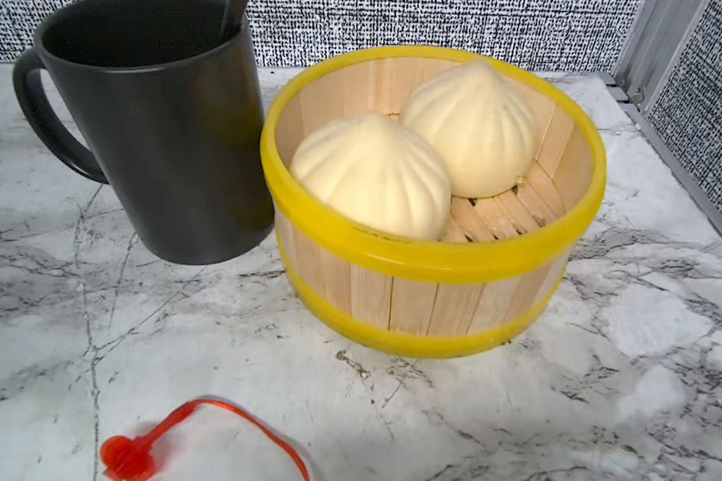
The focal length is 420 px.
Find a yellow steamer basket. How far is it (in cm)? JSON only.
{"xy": [423, 299], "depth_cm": 16.7}
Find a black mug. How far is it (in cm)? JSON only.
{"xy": [157, 86], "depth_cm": 15.8}
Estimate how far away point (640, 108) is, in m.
0.398
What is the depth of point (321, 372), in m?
0.192
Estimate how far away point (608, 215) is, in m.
0.272
